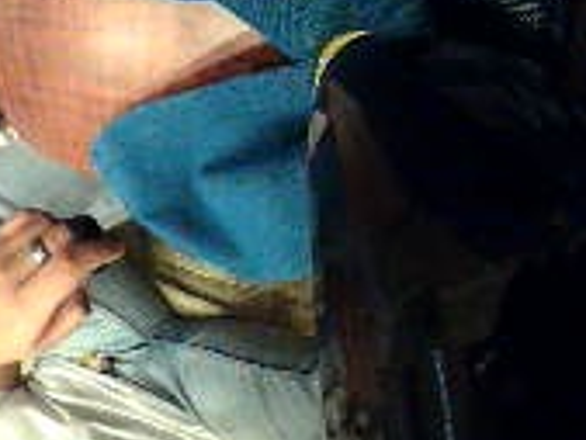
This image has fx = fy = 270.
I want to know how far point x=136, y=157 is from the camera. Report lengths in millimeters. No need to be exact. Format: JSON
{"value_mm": 110}
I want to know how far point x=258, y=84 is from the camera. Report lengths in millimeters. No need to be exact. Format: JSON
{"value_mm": 78}
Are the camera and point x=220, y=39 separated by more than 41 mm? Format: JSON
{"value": true}
